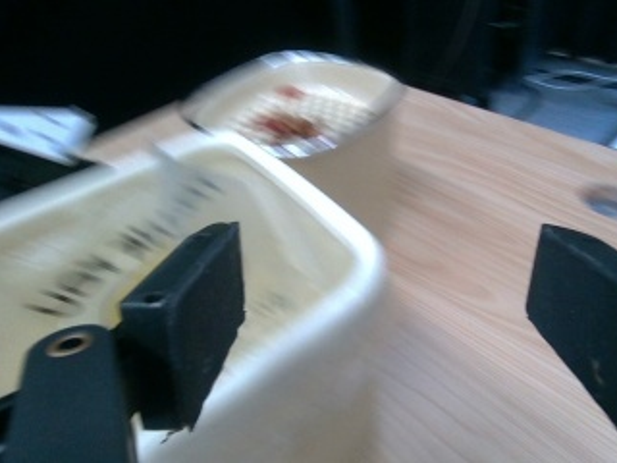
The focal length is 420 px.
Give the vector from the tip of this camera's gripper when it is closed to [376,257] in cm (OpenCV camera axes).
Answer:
(0.8, 0.4, 4.9)

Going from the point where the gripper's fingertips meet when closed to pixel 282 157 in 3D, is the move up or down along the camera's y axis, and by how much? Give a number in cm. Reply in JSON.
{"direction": "up", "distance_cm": 5.1}

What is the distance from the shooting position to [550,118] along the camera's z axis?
1.584m

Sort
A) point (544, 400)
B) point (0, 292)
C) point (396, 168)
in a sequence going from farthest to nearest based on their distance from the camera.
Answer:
point (396, 168)
point (544, 400)
point (0, 292)

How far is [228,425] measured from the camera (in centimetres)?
13.2

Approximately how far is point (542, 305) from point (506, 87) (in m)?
1.957

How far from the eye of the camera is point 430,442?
0.790 ft

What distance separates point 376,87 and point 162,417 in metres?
0.301

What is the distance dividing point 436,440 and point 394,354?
2.44 inches

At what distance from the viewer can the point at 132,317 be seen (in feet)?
0.222

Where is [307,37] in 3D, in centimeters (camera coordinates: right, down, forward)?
(-0.1, -76.4, 165.3)

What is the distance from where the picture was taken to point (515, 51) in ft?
5.384

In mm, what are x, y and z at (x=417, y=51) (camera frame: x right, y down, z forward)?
(418, -690, 1567)

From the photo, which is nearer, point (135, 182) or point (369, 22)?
point (135, 182)

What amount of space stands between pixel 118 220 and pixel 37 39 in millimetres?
1080

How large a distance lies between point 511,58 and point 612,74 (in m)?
0.488

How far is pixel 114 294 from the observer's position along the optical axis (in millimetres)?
259

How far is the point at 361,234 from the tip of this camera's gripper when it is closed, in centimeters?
5.7

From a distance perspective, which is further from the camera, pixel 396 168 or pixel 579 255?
pixel 396 168

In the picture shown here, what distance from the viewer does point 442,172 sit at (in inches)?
16.78

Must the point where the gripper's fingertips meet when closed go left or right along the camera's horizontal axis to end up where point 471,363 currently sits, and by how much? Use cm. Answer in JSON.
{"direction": "right", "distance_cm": 9.0}

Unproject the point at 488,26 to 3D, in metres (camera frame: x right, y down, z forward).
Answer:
(0.649, -0.740, 1.450)

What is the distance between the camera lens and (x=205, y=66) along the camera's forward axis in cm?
139.8

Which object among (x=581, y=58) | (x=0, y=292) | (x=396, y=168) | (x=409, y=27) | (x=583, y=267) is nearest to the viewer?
(x=583, y=267)

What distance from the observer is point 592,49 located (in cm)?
181.2

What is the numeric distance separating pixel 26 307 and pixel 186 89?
1283mm

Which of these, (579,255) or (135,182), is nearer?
(579,255)
